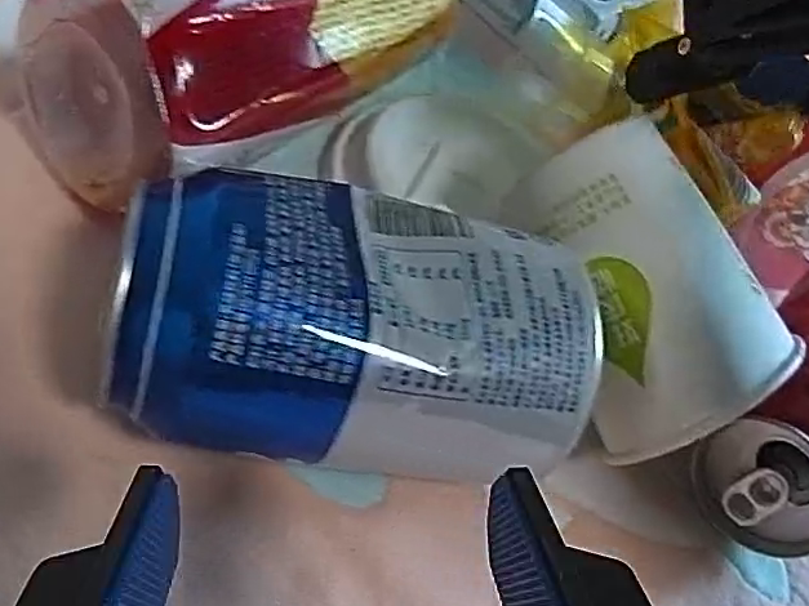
1. With the white paper cup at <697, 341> as the reference, is the blue-and-silver drink can at <324, 322> to its left or right in the image?
left
2. Does the blue-and-silver drink can at <324, 322> have a width above 9 cm? Write 1 for yes and 0 for no.
0
3. Which direction on screen, down or up, brings the red cola can at <782, 480> to the blue-and-silver drink can at <324, 322>?
up
4. To place the red cola can at <782, 480> at the blue-and-silver drink can at <324, 322>, which direction across the image would it travel, left or right?
left
